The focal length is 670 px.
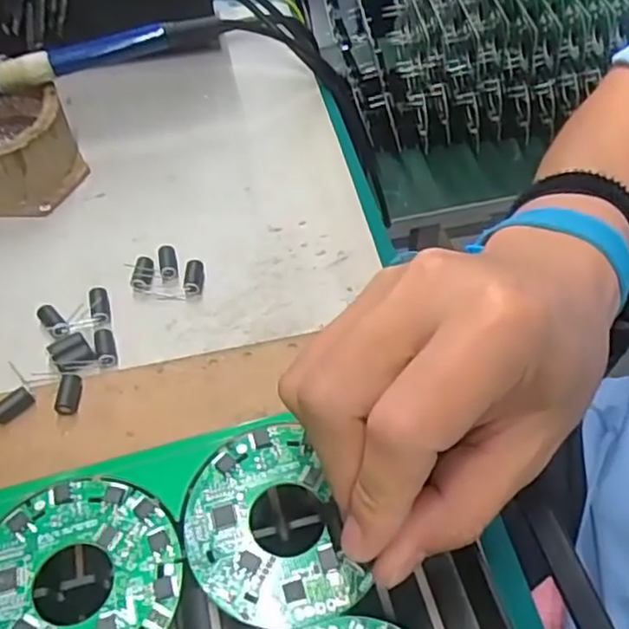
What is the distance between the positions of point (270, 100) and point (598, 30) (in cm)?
50.3

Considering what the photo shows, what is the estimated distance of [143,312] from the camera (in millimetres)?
334

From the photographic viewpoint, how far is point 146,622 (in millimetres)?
209

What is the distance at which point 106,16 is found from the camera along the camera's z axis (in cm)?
44.0

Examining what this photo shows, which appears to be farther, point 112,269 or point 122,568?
point 112,269

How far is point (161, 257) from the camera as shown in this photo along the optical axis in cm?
34.8

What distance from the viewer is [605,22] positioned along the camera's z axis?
74.8 centimetres

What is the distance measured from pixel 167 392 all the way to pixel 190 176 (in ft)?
0.496

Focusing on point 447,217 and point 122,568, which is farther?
point 447,217

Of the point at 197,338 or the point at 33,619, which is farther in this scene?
the point at 197,338

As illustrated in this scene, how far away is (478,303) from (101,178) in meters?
0.279

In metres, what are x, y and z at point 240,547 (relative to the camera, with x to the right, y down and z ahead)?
(-0.025, 0.077, 0.223)

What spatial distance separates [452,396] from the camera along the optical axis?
6.99 inches

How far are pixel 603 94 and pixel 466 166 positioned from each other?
0.433m

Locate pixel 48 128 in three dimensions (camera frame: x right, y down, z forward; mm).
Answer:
(-146, -102, 369)

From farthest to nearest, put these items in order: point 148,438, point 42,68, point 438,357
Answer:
point 42,68 → point 148,438 → point 438,357

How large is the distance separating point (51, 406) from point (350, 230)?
17.6 cm

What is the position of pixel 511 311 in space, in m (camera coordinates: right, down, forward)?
(0.054, -0.001, 0.183)

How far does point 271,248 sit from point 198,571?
18.4 centimetres

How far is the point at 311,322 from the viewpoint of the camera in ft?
1.070

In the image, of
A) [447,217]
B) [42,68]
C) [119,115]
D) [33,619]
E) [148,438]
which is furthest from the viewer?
[447,217]

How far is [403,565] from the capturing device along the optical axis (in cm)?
19.9

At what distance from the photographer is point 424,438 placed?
0.176 metres
